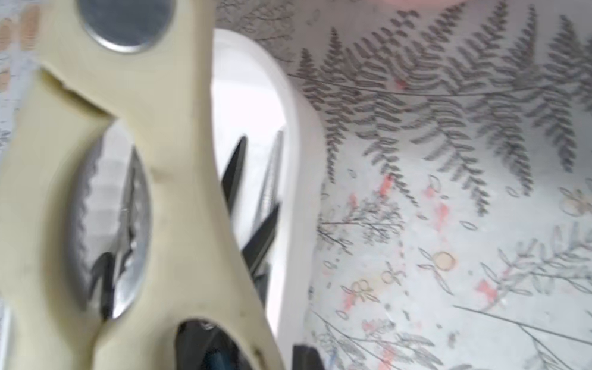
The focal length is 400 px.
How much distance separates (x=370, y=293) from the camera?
20.7 centimetres

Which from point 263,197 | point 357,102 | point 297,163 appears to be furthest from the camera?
point 263,197

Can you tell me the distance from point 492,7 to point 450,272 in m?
0.115

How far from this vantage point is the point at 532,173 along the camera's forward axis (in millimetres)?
177

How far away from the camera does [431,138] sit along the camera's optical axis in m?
0.193

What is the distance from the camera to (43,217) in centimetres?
6.7

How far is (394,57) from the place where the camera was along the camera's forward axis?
19.9cm

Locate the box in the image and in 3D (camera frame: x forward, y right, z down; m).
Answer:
[297,155], at (0.151, 0.000, -0.011)

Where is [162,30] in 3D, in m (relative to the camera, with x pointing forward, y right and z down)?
(0.064, -0.022, -0.024)

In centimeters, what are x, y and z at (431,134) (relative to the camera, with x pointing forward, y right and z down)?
(19.3, 6.5, -2.3)

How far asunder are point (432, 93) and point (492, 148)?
0.036 meters

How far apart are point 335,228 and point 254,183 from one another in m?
0.052

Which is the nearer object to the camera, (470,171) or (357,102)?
(470,171)

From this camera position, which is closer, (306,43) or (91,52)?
(91,52)

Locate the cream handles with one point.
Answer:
[117,167]

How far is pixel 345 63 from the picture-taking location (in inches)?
8.26

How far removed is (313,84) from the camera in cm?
21.8

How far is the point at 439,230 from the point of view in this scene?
0.193 metres
